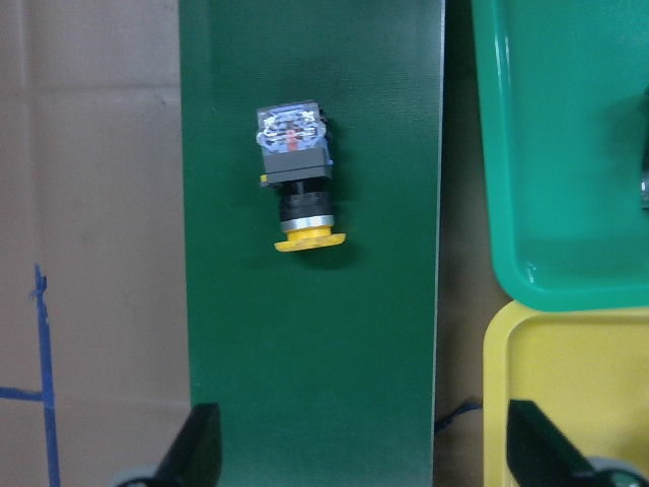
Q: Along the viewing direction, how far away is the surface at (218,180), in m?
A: Approximately 0.272 m.
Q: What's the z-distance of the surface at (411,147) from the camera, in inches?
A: Approximately 10.0 in.
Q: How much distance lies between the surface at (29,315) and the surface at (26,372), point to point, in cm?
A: Approximately 5.0 cm.
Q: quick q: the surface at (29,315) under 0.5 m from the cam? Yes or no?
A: Yes.
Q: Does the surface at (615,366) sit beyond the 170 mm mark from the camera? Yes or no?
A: Yes.
